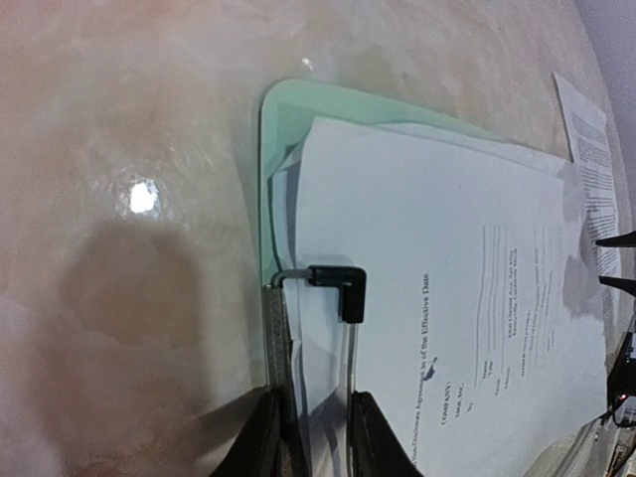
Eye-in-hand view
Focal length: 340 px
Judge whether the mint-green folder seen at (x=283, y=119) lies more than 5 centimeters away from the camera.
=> yes
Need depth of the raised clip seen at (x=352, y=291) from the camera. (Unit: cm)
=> 10 centimeters, roughly.
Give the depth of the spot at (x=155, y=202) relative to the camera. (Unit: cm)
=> 8 centimeters from the camera.
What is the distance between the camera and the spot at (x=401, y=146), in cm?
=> That's 13 centimeters.
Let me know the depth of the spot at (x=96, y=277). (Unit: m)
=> Depth: 0.08 meters.
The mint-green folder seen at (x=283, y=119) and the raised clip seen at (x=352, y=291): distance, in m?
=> Just about 0.06 meters.
